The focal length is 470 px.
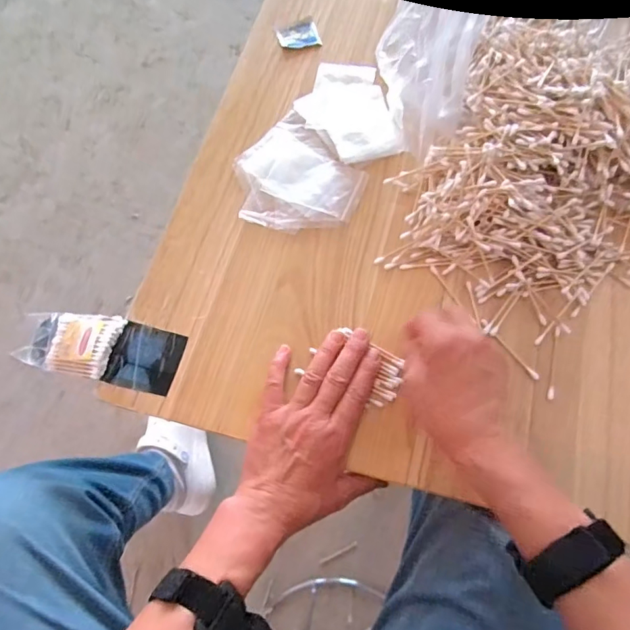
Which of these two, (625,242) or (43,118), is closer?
(625,242)

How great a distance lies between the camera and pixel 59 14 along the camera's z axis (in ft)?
4.477

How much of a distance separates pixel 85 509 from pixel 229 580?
0.208m

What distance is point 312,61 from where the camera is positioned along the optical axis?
585 mm

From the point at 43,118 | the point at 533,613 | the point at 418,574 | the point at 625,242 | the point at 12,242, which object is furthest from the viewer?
the point at 43,118

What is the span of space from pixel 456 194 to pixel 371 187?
0.304ft

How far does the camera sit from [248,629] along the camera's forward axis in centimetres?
33.4

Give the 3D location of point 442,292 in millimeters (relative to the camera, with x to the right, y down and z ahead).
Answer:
(125, -21, 461)

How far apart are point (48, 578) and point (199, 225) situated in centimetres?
34.0

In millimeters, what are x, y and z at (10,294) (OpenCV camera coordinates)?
(-676, -46, 1049)

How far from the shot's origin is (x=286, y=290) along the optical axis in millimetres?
468

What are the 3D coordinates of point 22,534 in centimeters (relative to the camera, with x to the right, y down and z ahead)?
(-23.5, 17.6, 38.1)

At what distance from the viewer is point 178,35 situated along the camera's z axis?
1320 mm

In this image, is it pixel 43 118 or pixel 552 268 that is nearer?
pixel 552 268

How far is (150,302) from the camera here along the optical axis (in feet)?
1.542

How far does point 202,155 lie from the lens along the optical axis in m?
0.533

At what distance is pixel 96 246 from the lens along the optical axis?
1.070 m

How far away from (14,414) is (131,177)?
0.598 m

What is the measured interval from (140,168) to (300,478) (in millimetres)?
1024

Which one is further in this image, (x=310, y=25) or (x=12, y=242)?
(x=12, y=242)

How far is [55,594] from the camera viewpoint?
36.8cm

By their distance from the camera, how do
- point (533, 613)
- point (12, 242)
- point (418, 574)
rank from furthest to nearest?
point (12, 242)
point (418, 574)
point (533, 613)

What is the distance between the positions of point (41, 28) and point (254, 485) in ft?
5.011
